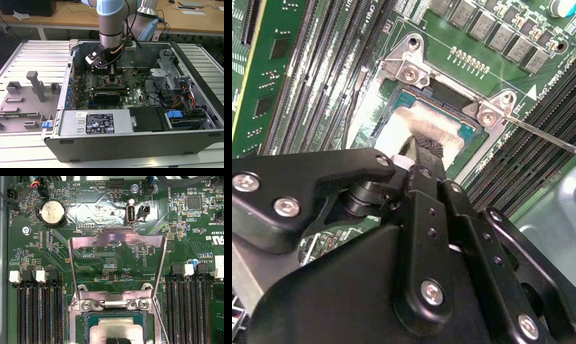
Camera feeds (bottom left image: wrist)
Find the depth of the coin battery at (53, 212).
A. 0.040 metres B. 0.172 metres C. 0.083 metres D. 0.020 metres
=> B.
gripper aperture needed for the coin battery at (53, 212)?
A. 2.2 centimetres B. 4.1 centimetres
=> A.
